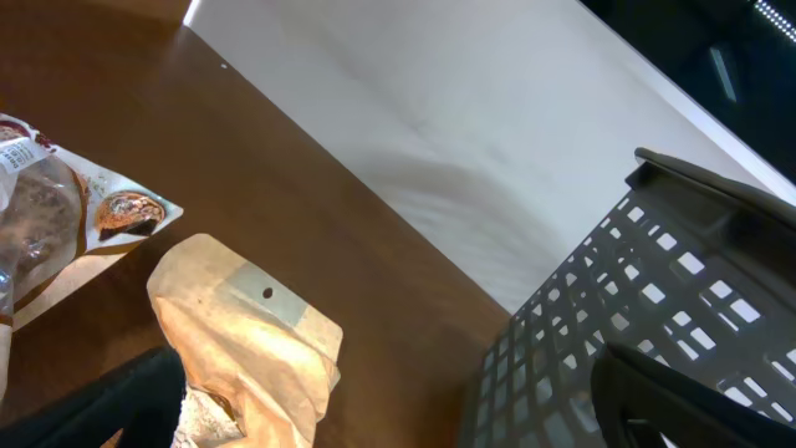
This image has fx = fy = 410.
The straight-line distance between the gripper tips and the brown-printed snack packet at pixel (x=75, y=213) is 22.1cm.
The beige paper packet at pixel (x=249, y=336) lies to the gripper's left.
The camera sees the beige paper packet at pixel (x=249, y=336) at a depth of 25.0cm.
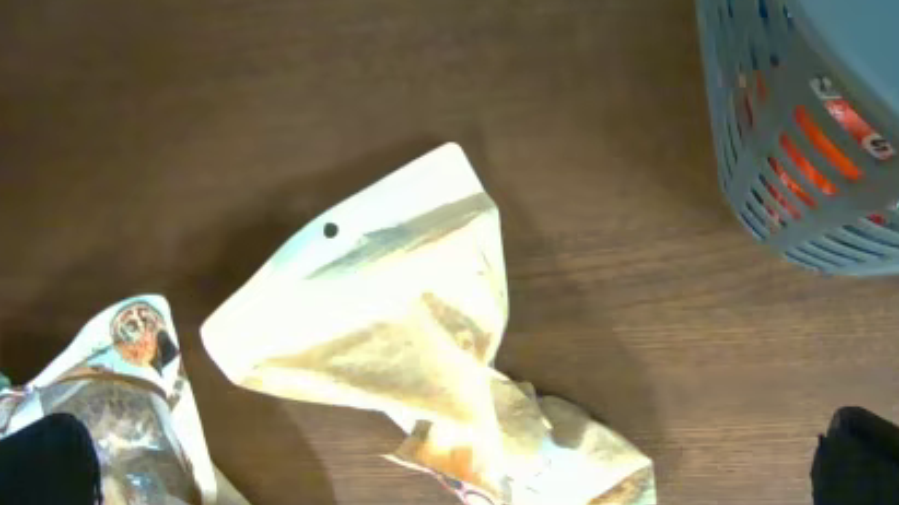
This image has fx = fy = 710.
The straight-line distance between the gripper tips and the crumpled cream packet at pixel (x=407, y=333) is 23.2cm.
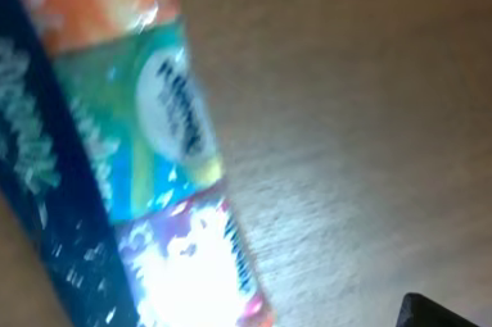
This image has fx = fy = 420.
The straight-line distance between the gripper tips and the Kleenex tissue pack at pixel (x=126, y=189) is 4.4cm.
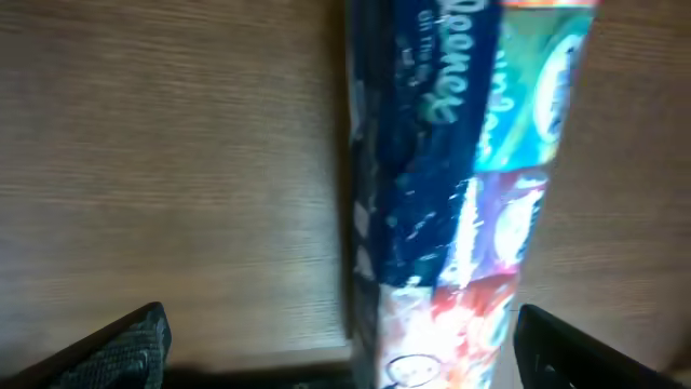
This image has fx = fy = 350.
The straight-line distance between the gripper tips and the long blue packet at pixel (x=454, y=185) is 6.3cm.
